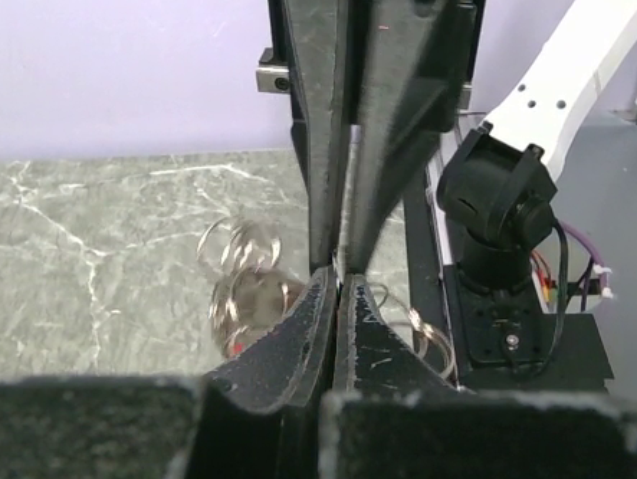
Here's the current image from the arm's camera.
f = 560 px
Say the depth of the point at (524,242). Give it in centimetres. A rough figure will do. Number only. 43
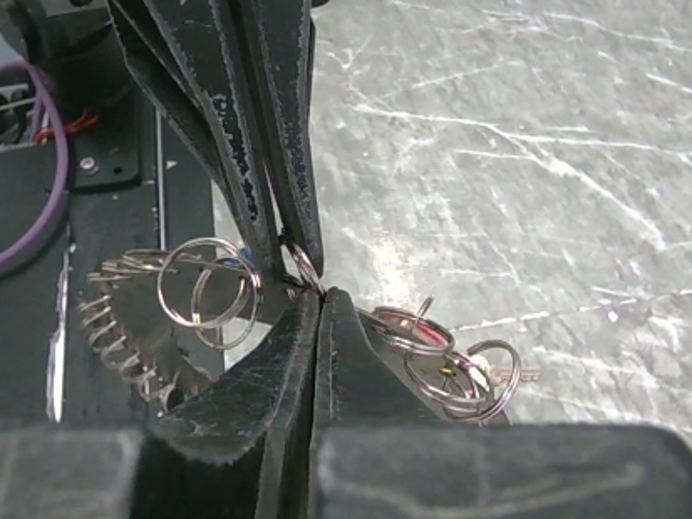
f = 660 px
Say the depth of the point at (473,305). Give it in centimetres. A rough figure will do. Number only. 44
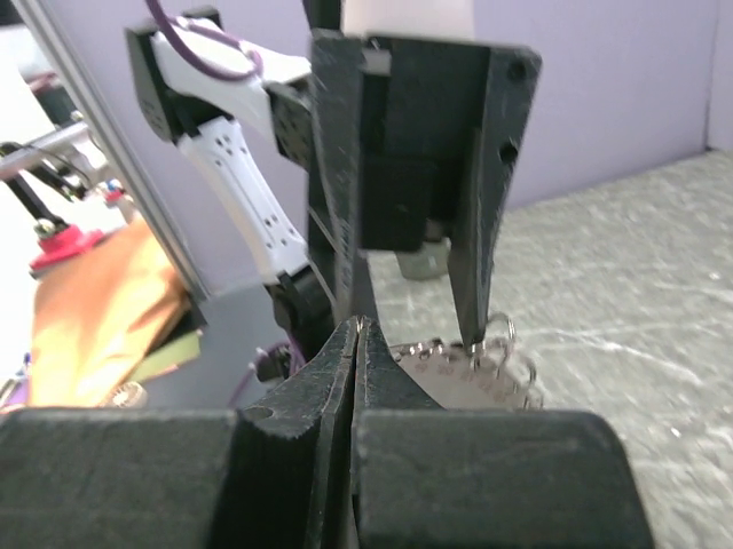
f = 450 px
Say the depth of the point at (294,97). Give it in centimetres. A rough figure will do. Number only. 32
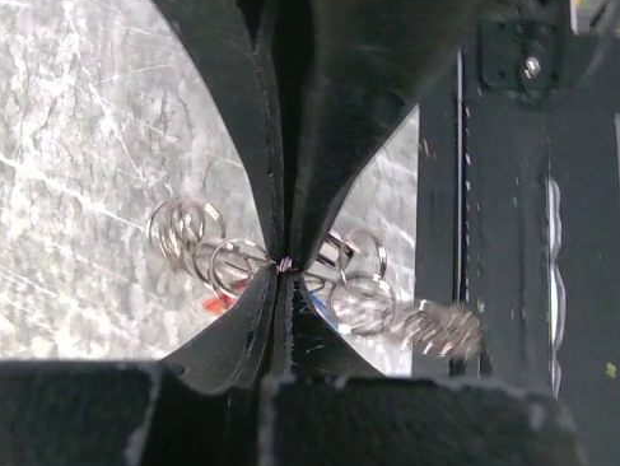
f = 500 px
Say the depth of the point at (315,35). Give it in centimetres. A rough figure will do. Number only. 7
